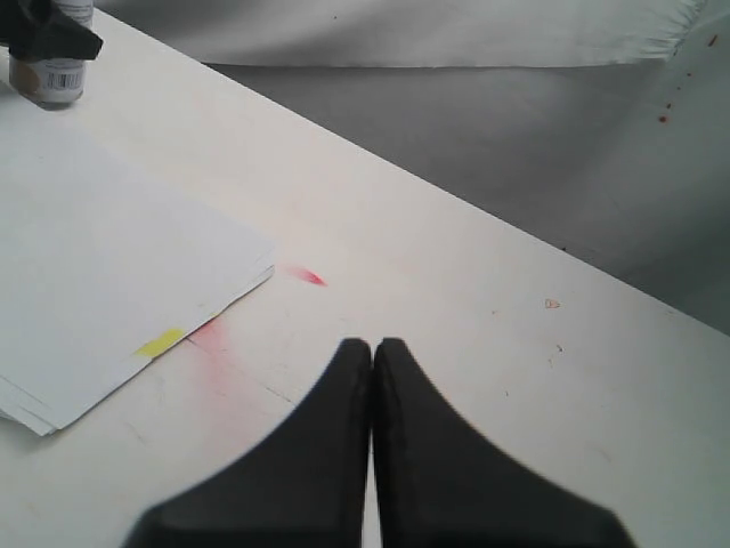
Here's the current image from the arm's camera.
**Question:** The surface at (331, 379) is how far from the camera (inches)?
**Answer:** 3.8

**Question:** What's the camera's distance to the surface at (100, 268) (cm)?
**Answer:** 37.1

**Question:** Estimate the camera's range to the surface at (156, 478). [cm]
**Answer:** 27.5

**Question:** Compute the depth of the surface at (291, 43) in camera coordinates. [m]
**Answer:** 0.936

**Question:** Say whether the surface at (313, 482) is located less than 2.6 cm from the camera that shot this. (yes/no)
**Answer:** no

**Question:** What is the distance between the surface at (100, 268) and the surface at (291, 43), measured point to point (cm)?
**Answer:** 66.9

